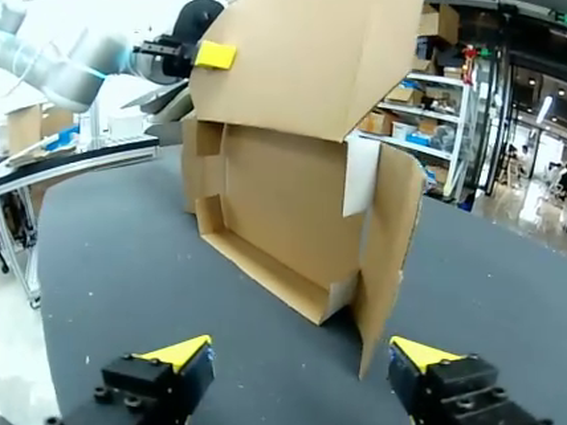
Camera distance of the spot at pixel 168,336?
18.0 centimetres.
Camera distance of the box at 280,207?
26.1 centimetres.
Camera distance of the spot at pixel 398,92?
234.9 centimetres.
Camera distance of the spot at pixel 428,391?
6.2 centimetres.
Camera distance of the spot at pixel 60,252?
26.3 centimetres.
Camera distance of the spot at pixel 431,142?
233.4 centimetres.
